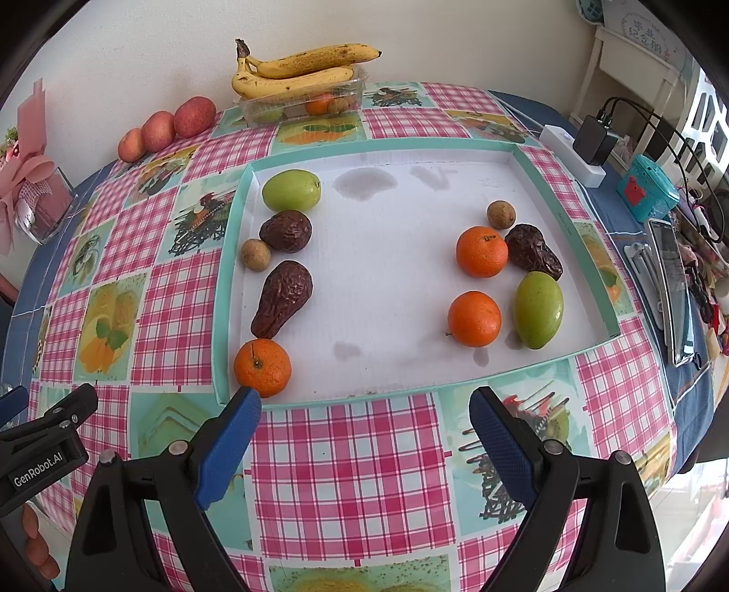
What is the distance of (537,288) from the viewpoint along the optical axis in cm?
16.0

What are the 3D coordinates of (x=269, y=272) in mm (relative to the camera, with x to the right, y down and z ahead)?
(-74, -32, 210)

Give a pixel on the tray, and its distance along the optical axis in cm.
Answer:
[387, 150], 24.8 cm

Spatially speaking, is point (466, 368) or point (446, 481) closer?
point (446, 481)

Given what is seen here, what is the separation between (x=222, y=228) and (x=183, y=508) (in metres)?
0.252

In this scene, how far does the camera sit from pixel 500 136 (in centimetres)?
28.2

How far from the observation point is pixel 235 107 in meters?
0.380

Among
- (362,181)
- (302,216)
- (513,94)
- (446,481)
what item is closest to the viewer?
(446,481)

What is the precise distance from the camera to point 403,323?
0.189 metres

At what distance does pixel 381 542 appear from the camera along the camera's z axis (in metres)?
0.127

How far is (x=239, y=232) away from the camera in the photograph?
8.38 inches

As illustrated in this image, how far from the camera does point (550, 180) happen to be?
0.834ft

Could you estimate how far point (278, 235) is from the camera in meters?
0.196

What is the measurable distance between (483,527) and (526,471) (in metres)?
0.118

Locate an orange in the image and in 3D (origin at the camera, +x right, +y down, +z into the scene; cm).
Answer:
(262, 366), at (-5.8, 3.1, 15.2)

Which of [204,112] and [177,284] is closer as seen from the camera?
[177,284]

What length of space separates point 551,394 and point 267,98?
1.433 feet

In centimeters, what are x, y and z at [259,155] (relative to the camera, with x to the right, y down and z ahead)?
(-12.3, -18.7, 27.8)

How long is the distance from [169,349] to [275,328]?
0.347 ft
